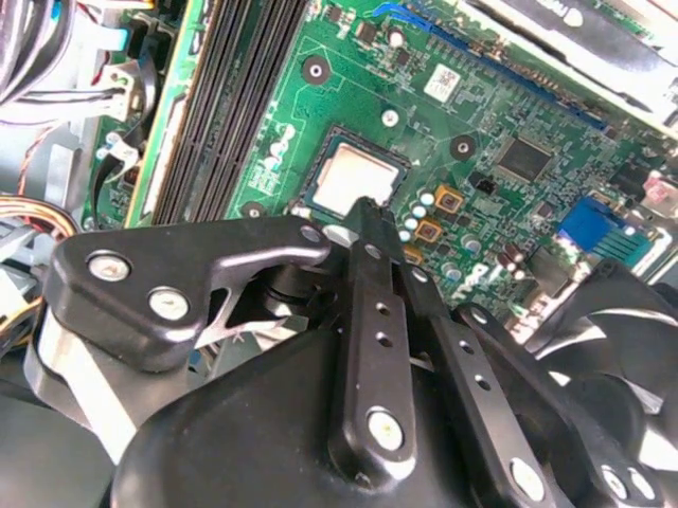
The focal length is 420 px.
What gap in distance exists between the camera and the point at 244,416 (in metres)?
0.062

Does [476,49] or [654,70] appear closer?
[654,70]

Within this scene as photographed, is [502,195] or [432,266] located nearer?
[502,195]

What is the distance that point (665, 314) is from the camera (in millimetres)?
141

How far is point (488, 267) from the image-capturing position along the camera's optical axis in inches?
8.99

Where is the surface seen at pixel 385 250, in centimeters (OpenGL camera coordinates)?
(1.5, 0.0, -13.2)

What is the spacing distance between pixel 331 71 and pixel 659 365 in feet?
0.547

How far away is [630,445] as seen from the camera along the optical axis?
0.129 metres

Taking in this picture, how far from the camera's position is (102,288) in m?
0.067

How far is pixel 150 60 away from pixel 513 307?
21.7 centimetres

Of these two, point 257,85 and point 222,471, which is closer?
point 222,471

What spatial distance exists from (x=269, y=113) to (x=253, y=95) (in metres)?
0.012

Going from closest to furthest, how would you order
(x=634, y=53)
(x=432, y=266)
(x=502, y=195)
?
(x=634, y=53), (x=502, y=195), (x=432, y=266)

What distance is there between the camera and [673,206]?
0.593ft

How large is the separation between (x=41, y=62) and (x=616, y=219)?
0.233 metres

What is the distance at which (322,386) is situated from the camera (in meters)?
0.074

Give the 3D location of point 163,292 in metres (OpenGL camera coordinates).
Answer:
(-0.030, -0.007, -0.073)

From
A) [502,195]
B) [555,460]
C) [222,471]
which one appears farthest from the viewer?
[502,195]

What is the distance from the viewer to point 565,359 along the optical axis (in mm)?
177

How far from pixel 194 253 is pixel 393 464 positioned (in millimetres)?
54

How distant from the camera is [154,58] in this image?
0.509 feet

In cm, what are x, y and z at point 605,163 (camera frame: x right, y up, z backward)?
(12.8, 4.2, -19.9)
